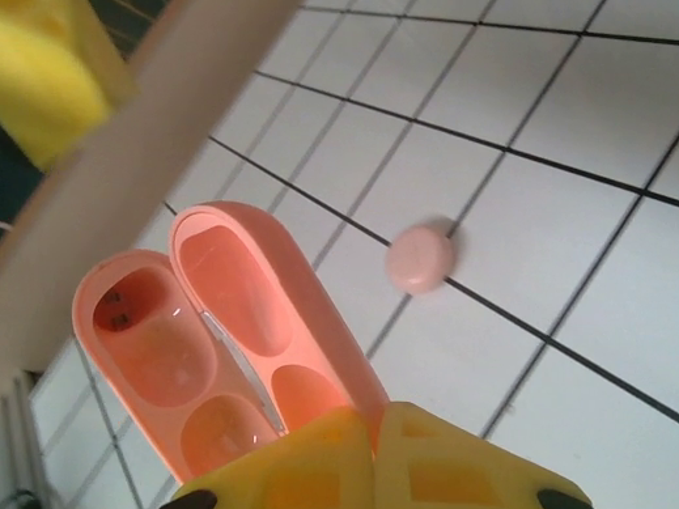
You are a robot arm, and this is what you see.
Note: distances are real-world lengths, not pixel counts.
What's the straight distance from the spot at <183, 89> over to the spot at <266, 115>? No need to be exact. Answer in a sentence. My estimate is 16 centimeters.
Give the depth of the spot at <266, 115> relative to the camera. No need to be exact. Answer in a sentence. The spot at <266, 115> sits about 59 centimeters away.
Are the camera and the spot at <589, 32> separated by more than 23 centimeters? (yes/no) Yes
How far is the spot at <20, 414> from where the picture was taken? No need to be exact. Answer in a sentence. I'd estimate 66 centimeters.
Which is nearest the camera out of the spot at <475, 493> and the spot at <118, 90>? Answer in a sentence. The spot at <475, 493> is closer.
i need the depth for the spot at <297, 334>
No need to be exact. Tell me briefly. Approximately 9 centimeters.
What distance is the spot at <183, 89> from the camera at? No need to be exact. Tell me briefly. Maybe 67 centimeters.
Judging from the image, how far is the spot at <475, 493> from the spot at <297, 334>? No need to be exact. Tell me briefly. Roughly 4 centimeters in a straight line.
